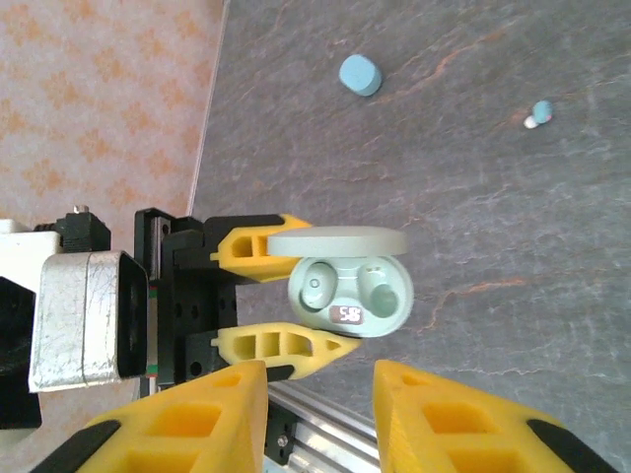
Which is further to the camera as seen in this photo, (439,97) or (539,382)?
(439,97)

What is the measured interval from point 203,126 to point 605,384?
71.4cm

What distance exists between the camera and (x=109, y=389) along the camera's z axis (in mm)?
732

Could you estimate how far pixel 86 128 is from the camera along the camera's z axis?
651 millimetres

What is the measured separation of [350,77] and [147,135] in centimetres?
43.8

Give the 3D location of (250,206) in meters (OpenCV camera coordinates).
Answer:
(-0.111, -0.043, 0.624)

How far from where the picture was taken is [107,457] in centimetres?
5.5

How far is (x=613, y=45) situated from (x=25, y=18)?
75.8 cm

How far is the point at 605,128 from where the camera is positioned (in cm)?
34.4

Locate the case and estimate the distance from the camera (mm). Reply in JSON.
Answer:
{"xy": [350, 296], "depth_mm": 178}

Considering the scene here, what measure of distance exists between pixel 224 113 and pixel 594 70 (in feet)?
1.815

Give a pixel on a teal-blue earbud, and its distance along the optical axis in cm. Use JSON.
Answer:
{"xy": [360, 75], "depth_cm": 49.0}

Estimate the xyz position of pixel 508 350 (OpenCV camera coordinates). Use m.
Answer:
(0.183, 0.113, 0.371)

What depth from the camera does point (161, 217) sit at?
19.8 centimetres

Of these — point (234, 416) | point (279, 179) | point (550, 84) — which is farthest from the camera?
point (279, 179)

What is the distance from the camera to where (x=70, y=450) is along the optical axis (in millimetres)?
56

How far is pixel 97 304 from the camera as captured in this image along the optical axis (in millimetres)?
118

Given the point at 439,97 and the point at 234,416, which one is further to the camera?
the point at 439,97

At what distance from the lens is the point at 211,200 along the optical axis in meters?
0.690
